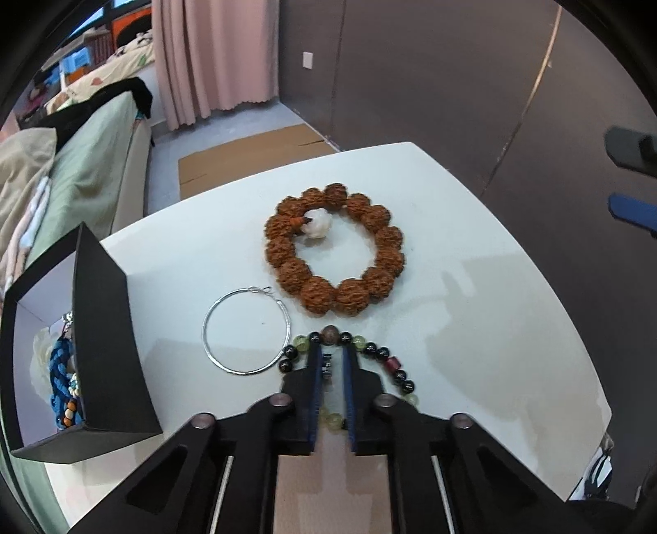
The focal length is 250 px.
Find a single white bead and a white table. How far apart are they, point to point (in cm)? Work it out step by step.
Single white bead: pixel (318, 224), depth ≈ 14.9 cm
White table: pixel (472, 329), depth ≈ 13.8 cm
Gap in the image plane ≈ 11.5 cm
Depth gap = 14.9 - 13.8 = 1.1 cm
Total distance = √(gap in the image plane² + depth gap²) = √(11.5² + 1.1²) = 11.6 cm
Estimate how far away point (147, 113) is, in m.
0.756
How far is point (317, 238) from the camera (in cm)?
16.5
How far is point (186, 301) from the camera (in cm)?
13.6
